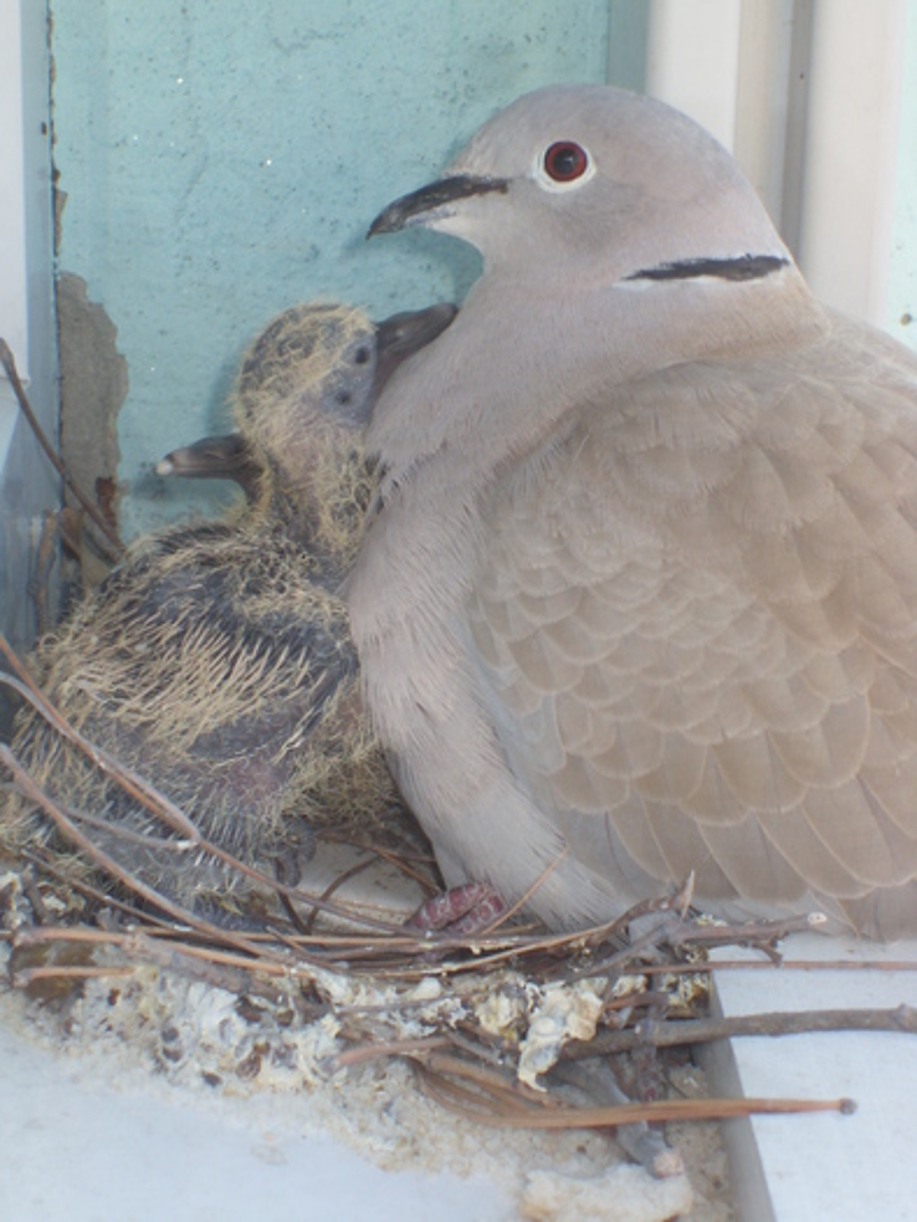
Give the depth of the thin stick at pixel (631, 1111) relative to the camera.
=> 31.2 cm
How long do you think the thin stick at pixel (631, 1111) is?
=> 5.7 cm
